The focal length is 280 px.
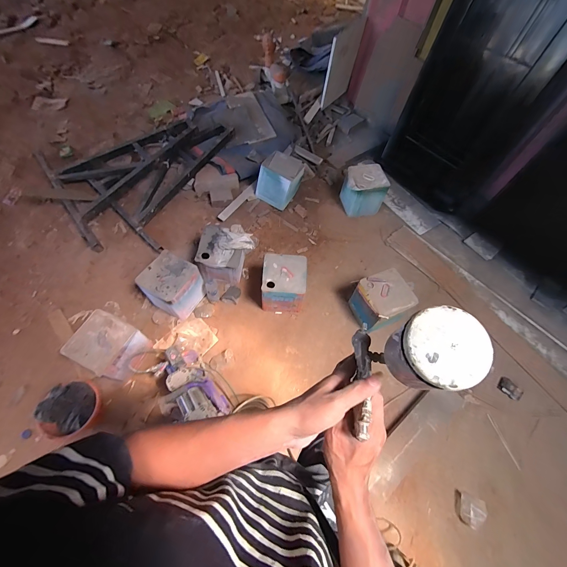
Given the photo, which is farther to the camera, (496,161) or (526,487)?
(496,161)

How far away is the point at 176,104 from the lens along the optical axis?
2240 millimetres

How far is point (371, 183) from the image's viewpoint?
1801mm

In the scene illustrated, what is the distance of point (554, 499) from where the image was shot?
1.226m

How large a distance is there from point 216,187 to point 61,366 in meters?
1.344

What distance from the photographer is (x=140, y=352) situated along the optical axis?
1.386 meters

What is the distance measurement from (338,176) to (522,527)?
7.058ft

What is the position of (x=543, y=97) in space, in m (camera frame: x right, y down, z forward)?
(1.447, -1.037, 1.545)

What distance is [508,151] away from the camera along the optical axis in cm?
173.0

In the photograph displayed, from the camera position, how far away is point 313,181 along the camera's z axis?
208.4cm

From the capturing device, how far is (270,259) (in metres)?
1.491

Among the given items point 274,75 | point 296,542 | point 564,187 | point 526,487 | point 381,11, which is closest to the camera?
point 296,542

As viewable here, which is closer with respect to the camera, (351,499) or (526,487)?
(351,499)

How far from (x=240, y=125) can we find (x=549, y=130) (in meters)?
1.915

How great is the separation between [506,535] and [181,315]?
1759 millimetres

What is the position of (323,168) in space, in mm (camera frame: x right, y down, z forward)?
(313, -892, 2146)

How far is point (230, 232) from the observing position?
4.895ft

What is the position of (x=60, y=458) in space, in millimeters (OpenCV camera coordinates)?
(-239, 187, 297)

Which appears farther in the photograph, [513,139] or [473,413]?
[513,139]

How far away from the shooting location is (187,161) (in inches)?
78.23

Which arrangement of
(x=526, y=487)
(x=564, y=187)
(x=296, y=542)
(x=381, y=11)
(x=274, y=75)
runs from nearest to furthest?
(x=296, y=542)
(x=526, y=487)
(x=564, y=187)
(x=381, y=11)
(x=274, y=75)

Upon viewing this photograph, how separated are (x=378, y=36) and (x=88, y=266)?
101.19 inches

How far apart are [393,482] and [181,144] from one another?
228.6 centimetres
